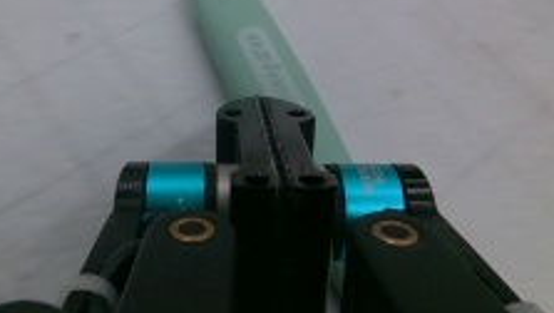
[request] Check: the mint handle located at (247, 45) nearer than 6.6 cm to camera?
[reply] No.
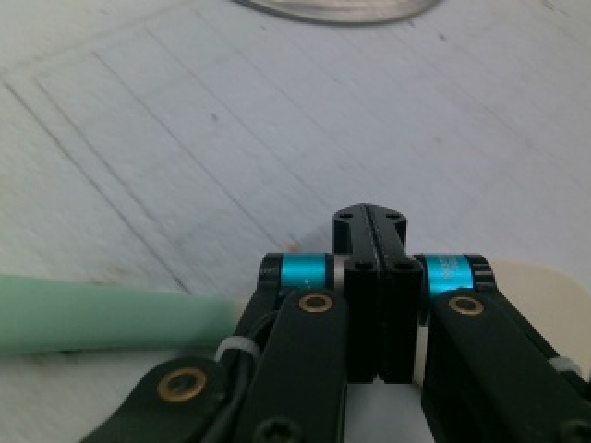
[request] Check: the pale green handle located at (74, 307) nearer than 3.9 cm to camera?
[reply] No.
